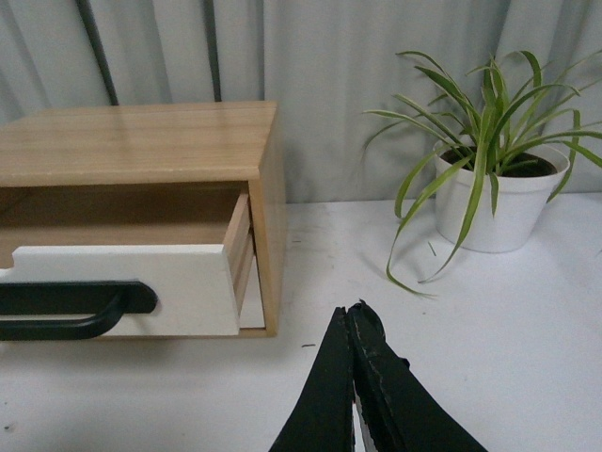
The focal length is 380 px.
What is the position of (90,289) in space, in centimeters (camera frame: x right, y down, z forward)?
(-14.2, 4.0, 25.1)

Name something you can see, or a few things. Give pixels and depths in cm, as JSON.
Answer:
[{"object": "drawer", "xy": [179, 287], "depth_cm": 25.5}]

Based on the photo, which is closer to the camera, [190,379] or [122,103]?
[190,379]

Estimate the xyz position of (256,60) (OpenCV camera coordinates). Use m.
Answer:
(-0.068, -0.257, 0.565)

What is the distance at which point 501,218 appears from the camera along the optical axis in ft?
1.696

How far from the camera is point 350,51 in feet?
1.824

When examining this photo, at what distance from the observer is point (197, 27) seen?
0.528 metres

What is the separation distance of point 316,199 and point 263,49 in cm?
27.8

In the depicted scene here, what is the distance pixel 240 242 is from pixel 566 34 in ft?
1.899

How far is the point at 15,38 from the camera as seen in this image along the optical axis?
1.751ft

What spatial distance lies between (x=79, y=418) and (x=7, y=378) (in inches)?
4.63

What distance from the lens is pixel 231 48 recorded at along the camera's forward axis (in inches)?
21.55

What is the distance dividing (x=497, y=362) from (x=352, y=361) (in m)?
0.394

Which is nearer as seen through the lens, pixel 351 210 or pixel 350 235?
pixel 350 235

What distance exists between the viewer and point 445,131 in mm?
579

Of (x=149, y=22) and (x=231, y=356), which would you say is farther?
(x=149, y=22)

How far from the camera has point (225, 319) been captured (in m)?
0.272

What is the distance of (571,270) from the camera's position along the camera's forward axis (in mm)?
521
